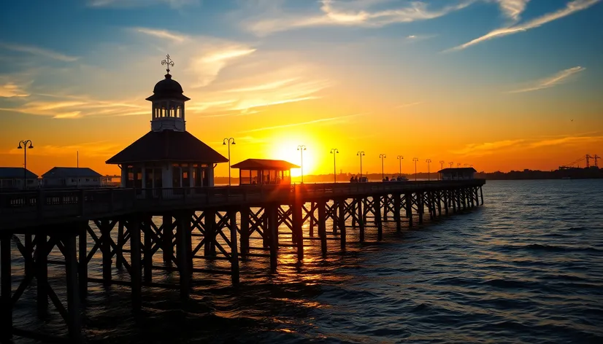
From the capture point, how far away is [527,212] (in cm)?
7494

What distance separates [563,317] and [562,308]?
4.58 ft

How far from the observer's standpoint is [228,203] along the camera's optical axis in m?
23.1

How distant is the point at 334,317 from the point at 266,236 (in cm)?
1636

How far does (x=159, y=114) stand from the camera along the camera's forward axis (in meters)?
28.3

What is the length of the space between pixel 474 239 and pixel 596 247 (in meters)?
9.79

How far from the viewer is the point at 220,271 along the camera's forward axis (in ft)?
77.6

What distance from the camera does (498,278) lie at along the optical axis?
26.2 metres

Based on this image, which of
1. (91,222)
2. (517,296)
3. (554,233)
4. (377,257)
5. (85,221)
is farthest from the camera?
(91,222)

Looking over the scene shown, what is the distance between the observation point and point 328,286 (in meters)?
24.2

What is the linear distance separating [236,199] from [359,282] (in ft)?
27.8

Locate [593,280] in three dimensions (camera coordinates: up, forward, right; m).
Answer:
(-6.18, 25.20, 16.56)

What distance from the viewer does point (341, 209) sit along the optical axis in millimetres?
37531

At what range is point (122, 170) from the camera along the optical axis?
26000 mm

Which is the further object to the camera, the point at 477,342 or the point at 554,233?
the point at 554,233

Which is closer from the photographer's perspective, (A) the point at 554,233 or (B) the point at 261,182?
(B) the point at 261,182

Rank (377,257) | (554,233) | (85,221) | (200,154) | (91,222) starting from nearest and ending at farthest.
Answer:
(85,221) → (200,154) → (377,257) → (554,233) → (91,222)

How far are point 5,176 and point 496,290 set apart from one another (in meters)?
58.8

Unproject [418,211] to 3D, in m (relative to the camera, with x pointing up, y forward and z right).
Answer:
(-5.29, 59.16, 15.58)

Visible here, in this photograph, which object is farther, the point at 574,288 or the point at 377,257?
the point at 377,257

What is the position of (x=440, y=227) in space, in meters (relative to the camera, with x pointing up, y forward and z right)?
(-6.56, 52.97, 16.56)

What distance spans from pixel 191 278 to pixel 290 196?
26.8ft

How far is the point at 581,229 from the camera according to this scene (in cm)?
4916
